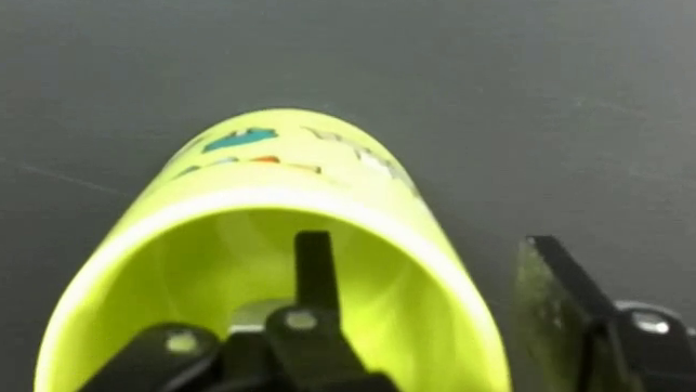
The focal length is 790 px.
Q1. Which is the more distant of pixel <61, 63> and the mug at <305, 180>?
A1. Pixel <61, 63>

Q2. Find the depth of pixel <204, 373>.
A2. 11.3cm

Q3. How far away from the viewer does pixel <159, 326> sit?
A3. 11.9cm

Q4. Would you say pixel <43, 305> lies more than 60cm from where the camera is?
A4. No

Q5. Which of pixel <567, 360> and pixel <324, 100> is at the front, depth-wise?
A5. Pixel <567, 360>

